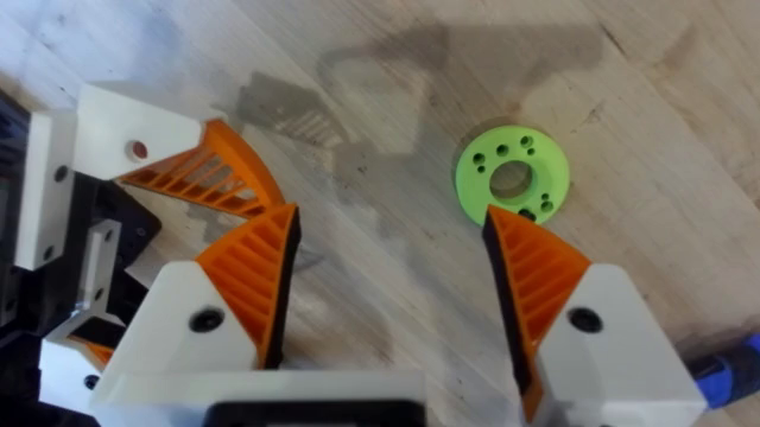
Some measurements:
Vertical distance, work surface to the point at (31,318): 18.9 cm.
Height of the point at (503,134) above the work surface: 1.9 cm.
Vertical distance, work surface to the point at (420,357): 0.0 cm.
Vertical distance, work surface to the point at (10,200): 19.9 cm.
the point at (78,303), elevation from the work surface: 16.1 cm.
